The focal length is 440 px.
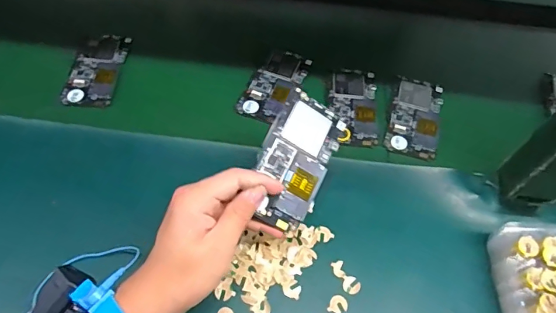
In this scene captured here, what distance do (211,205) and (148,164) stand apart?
0.17m

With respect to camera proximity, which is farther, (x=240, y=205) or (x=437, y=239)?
(x=437, y=239)

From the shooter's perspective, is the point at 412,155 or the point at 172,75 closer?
the point at 412,155

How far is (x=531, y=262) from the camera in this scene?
42.4 centimetres

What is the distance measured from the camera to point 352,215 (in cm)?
48.2

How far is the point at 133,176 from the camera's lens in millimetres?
489

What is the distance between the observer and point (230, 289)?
0.44 meters

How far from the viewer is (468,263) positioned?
46.2cm

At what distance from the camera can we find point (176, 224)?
0.35m

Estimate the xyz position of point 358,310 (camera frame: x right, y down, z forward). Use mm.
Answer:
(80, 153, 434)

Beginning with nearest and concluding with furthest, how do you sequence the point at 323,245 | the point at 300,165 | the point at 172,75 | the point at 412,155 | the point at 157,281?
the point at 157,281 → the point at 300,165 → the point at 323,245 → the point at 412,155 → the point at 172,75

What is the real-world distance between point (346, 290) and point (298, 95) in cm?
20.1

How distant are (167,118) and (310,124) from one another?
0.925 feet

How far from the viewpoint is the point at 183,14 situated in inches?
29.13

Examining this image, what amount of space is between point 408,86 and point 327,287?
0.983 ft

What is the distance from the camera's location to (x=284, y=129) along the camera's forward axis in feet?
1.34

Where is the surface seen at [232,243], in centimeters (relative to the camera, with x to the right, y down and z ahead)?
(-3.8, 7.2, 36.4)

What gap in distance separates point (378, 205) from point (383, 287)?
88mm

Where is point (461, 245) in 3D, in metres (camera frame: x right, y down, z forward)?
(0.196, 0.095, 0.468)

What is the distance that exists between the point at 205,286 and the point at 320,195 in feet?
0.61

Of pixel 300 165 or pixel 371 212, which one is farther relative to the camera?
pixel 371 212

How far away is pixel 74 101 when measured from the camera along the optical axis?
0.56 meters

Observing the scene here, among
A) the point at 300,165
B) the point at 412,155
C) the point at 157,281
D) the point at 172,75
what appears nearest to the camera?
the point at 157,281
